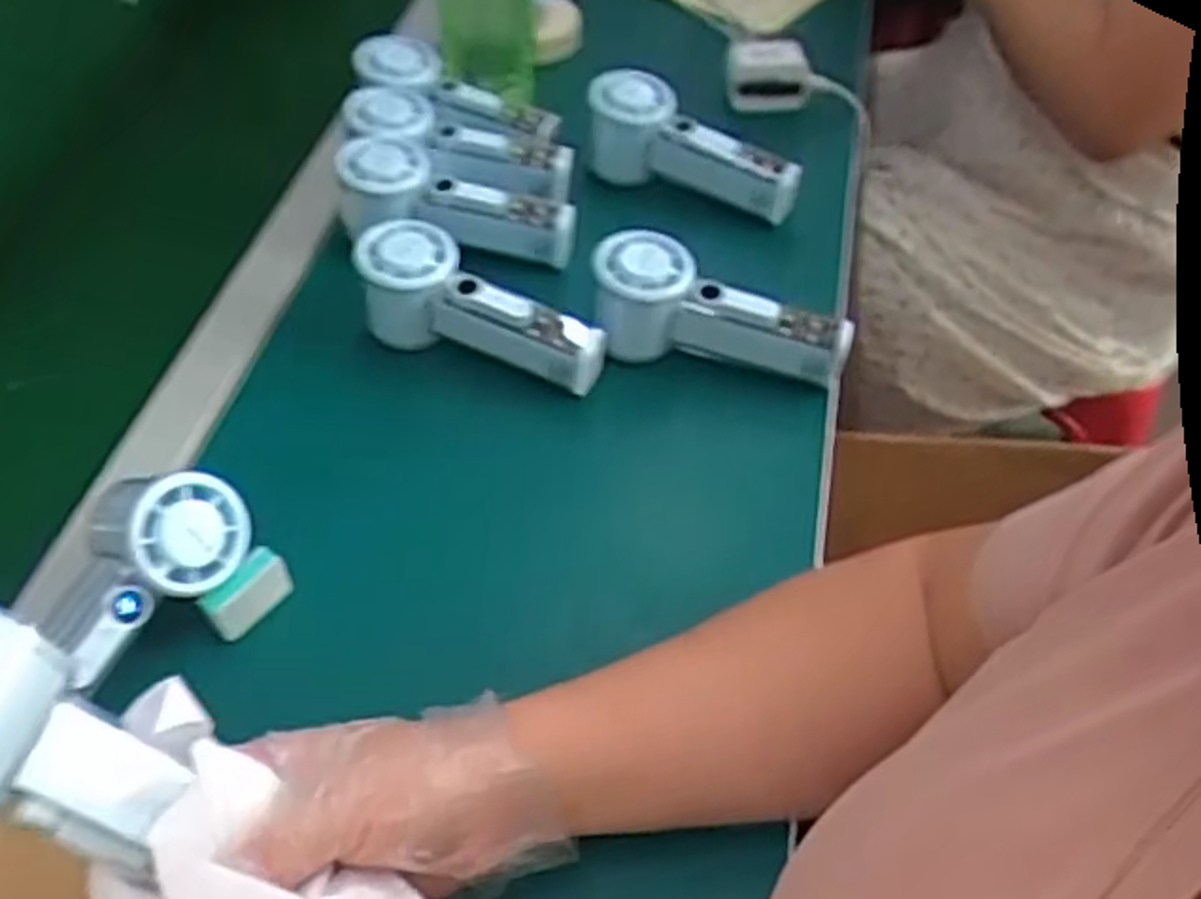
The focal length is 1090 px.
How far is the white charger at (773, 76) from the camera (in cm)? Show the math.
Edge pixels: (725, 76), (811, 76)
Actual span ≈ 6.7 cm
Span in pixels = 811 − 725 = 86 px
Depth = focal length × actual span / span in pixels = 1090 × 6.7 / 86 = 84.9 cm
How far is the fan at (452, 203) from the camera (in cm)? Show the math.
Edge pixels: (336, 180), (577, 218)
Actual span ≈ 16.0 cm
Span in pixels = √((577 − 336)² + (218 − 180)²) = 244 px
Depth = focal length × actual span / span in pixels = 1090 × 16.0 / 244 = 71.5 cm
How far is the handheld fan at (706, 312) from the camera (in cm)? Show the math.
Edge pixels: (595, 292), (852, 325)
Actual span ≈ 15.4 cm
Span in pixels = √((852 − 595)² + (325 − 292)²) = 259 px
Depth = focal length × actual span / span in pixels = 1090 × 15.4 / 259 = 64.8 cm
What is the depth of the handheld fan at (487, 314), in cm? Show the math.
Edge pixels: (355, 271), (605, 336)
Actual span ≈ 15.5 cm
Span in pixels = √((605 − 355)² + (336 − 271)²) = 258 px
Depth = focal length × actual span / span in pixels = 1090 × 15.5 / 258 = 65.5 cm
